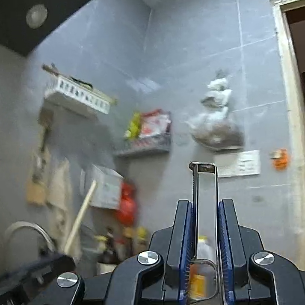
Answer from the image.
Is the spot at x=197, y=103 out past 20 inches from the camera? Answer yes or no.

yes

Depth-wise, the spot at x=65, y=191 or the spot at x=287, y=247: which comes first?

spot at x=287, y=247

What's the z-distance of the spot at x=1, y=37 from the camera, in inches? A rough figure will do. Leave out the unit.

30

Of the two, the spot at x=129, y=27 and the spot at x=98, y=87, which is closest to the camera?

spot at x=98, y=87

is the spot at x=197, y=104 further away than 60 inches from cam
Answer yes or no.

no

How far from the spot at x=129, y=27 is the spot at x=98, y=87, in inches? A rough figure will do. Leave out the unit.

18

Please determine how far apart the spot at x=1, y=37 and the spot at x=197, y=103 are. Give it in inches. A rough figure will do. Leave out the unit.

33

